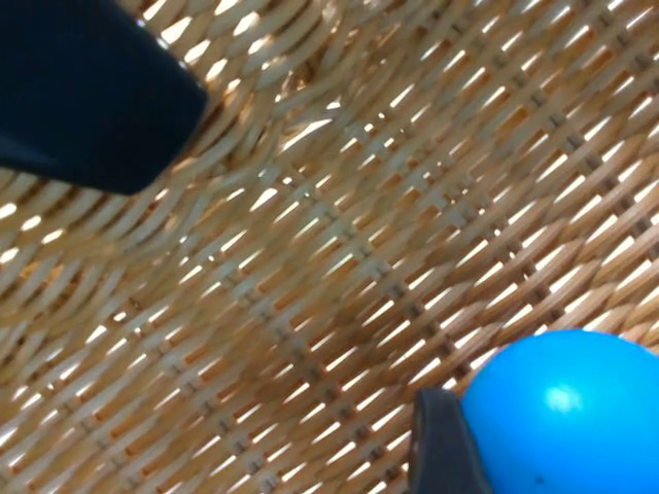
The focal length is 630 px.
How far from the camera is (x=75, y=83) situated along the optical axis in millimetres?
83

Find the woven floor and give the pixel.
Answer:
[340, 237]

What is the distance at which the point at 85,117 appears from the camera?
0.285ft

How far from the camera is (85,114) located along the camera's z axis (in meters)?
0.09

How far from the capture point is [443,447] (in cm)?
9.3

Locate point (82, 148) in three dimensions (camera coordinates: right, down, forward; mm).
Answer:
(-35, -17, 90)

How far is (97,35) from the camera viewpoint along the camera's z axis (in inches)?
3.16

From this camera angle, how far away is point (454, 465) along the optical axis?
0.09 m

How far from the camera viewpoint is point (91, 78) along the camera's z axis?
83 millimetres

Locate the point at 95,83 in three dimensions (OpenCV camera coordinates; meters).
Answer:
(-0.031, -0.024, 0.084)

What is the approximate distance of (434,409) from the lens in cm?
10.6
